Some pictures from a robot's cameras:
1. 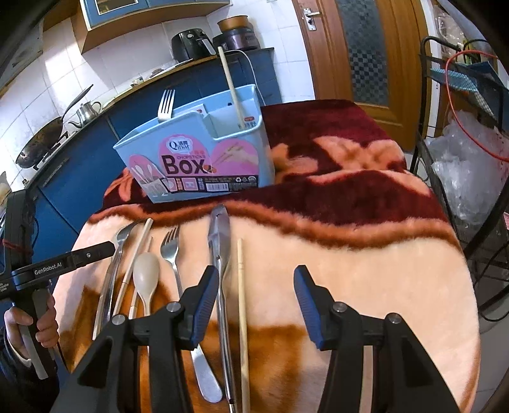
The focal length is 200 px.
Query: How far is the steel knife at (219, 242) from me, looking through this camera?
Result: 17.3 cm
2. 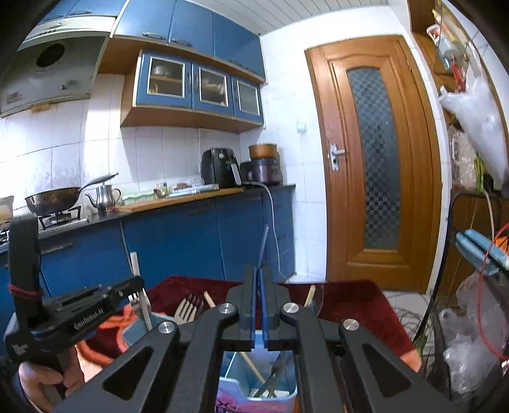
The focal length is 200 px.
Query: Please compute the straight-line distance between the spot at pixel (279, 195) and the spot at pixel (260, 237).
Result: 34.4 cm
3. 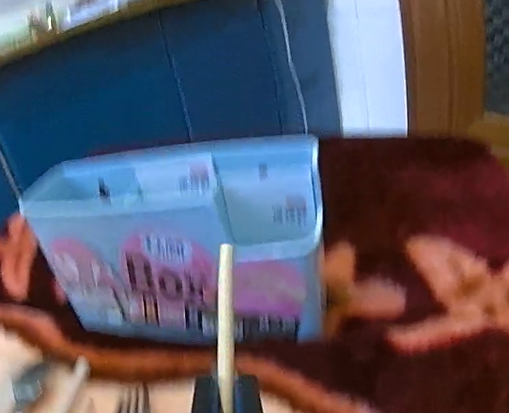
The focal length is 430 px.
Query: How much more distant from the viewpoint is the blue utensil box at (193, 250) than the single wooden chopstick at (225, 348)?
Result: 11.0 cm
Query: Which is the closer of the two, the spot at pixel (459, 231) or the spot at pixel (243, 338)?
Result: the spot at pixel (243, 338)
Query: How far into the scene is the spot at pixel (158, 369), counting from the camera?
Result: 24.5 cm
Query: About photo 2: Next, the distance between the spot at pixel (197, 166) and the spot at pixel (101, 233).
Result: 99.3 cm
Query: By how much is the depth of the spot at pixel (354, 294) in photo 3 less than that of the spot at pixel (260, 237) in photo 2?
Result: 96.7 cm
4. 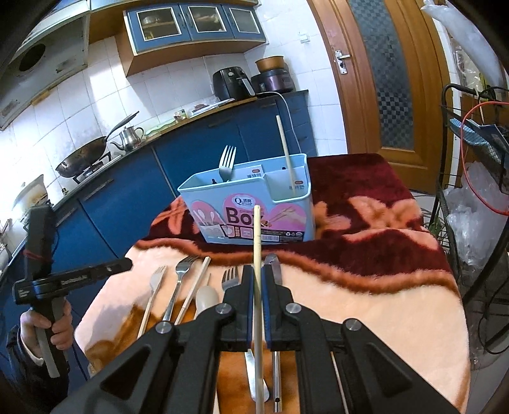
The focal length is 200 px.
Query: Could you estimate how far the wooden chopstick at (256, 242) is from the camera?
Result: 13.9 cm
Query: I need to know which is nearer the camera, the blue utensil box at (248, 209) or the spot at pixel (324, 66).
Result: the blue utensil box at (248, 209)
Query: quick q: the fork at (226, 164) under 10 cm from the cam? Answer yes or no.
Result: no
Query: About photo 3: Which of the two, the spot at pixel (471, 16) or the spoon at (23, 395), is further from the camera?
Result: the spot at pixel (471, 16)
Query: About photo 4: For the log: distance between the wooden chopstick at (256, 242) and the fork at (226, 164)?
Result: 19.0 cm
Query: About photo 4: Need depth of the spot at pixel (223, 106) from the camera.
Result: 82.3 cm
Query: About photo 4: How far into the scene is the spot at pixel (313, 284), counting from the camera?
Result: 20.5 cm
